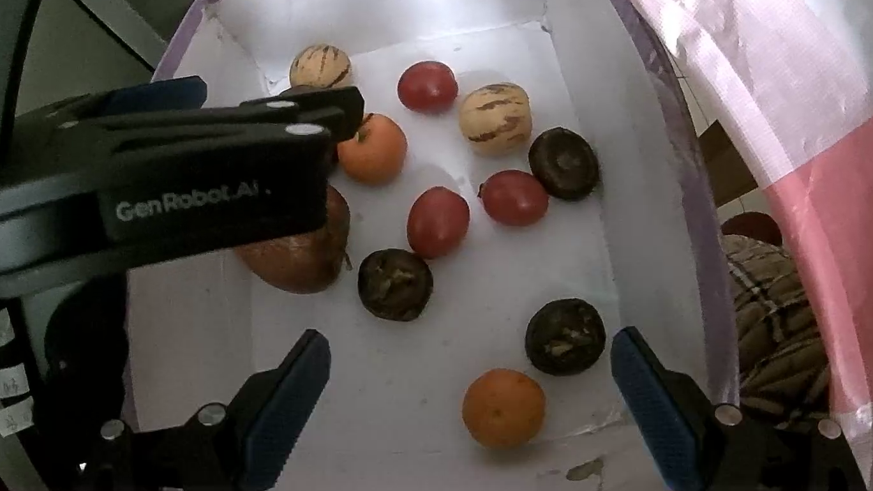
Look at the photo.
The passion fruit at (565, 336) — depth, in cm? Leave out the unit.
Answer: 18
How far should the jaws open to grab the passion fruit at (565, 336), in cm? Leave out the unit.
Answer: 4
